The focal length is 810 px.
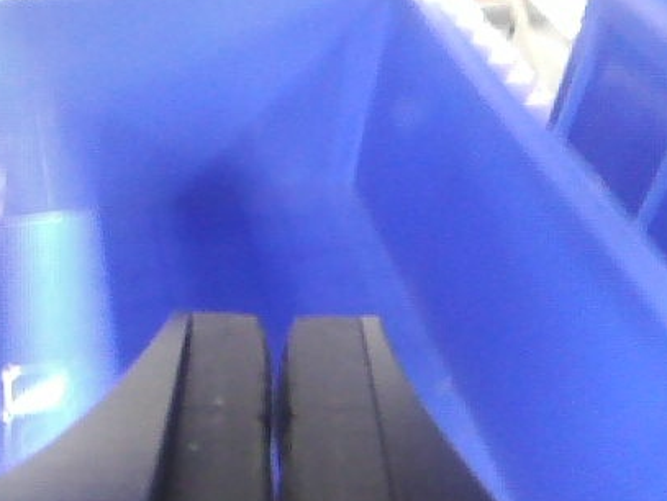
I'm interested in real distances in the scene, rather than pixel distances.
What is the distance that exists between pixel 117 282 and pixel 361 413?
0.441 meters

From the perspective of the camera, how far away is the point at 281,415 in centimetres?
10.0

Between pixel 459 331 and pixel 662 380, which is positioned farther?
pixel 459 331

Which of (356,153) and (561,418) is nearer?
(561,418)

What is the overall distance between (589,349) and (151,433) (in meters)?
0.309

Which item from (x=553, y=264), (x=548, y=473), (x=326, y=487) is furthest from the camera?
(x=548, y=473)

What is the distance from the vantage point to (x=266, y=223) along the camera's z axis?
0.569 m

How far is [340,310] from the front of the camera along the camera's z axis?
524mm

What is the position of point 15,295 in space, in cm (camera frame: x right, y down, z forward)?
(-19.9, 2.9, 49.5)

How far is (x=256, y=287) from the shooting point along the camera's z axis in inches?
20.76

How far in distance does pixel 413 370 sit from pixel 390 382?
0.400 m

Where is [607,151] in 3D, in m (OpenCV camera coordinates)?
(0.178, -0.066, 0.552)

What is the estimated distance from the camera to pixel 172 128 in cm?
52.5

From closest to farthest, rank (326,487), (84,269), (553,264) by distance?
(326,487)
(553,264)
(84,269)

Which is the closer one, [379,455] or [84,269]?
[379,455]

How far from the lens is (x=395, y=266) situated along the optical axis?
0.551 metres

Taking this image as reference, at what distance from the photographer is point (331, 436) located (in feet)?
0.303

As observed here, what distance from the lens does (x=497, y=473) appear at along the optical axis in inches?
17.97

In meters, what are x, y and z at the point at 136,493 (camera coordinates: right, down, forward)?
(-0.018, 0.022, 0.075)

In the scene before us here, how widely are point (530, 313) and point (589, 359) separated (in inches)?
1.73

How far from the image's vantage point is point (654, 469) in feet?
1.114

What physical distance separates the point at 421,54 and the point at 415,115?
3.7 centimetres

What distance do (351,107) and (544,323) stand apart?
8.69 inches
